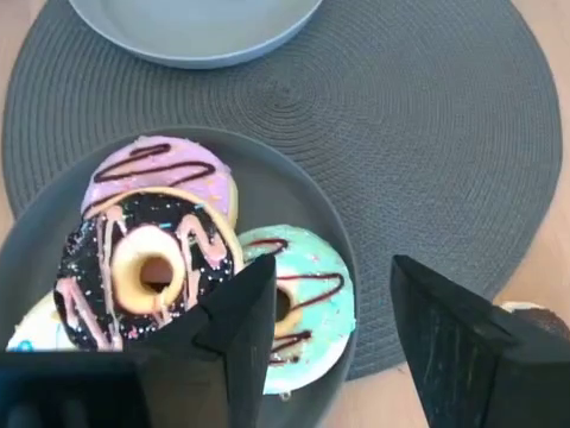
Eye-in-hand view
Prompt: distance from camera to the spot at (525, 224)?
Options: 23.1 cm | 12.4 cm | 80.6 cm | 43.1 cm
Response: 23.1 cm

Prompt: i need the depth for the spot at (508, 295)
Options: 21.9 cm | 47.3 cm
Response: 21.9 cm

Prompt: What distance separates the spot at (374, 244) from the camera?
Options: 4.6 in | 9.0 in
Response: 9.0 in

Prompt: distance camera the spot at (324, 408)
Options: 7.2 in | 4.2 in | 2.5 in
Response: 7.2 in

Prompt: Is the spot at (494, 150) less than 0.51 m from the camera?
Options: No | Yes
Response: Yes

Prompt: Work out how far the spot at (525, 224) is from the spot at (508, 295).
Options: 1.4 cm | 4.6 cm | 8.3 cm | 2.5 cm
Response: 4.6 cm

